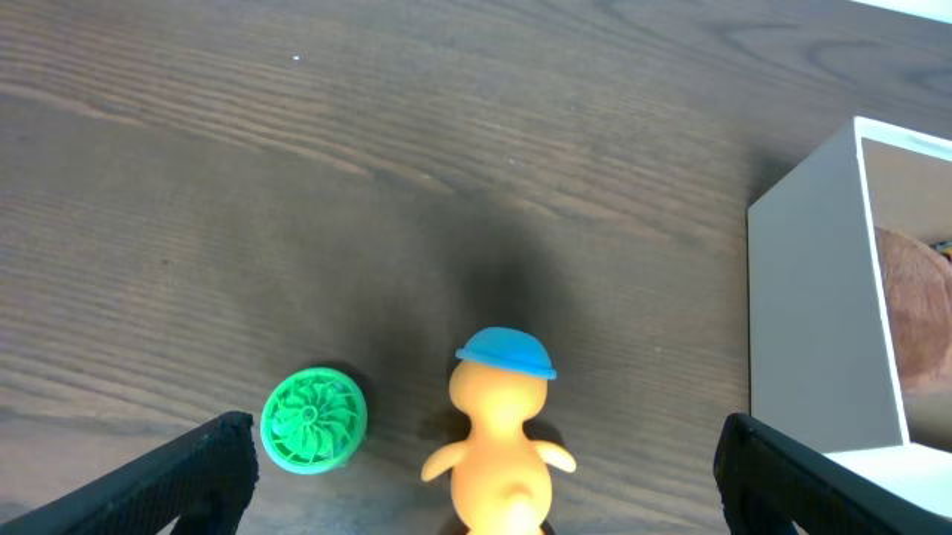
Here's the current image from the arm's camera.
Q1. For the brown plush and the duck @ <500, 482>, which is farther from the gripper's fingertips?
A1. The brown plush.

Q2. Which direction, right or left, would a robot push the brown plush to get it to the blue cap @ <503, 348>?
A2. Left.

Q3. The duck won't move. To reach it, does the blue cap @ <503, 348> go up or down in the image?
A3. Down.

